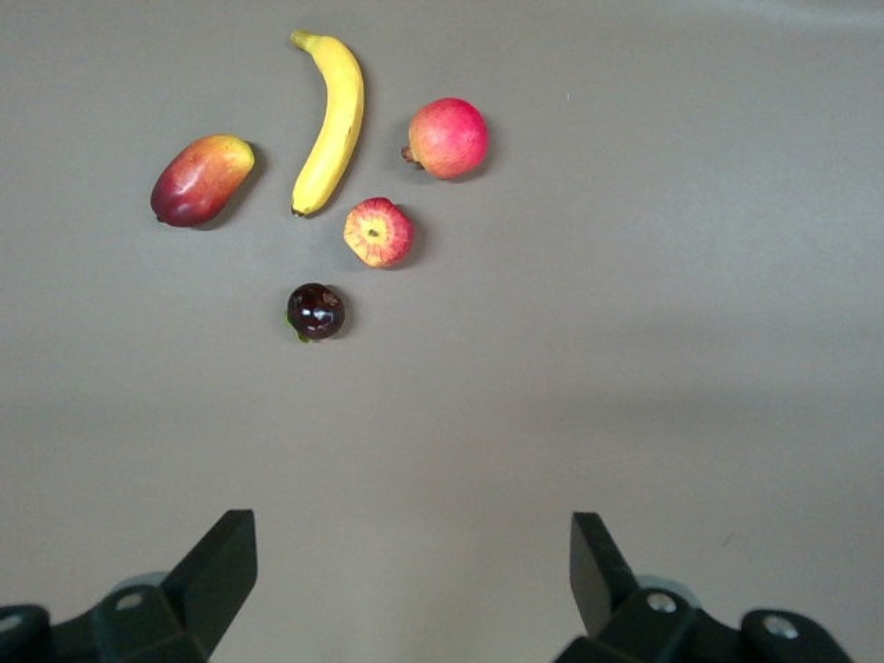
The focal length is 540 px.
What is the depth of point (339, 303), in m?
0.567
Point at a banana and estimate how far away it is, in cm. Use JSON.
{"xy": [332, 123], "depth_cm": 54.3}
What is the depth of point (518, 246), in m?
0.583
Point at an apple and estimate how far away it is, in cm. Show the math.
Pixel: (377, 232)
Edges: (354, 207), (404, 257)
Size in pixels = √((404 − 354)² + (257 − 207)²) = 71 px
Physical size ≈ 6.9 cm
Depth = focal length × physical size / size in pixels = 540 × 6.9 / 71 = 52.5 cm
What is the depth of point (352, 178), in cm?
58.5
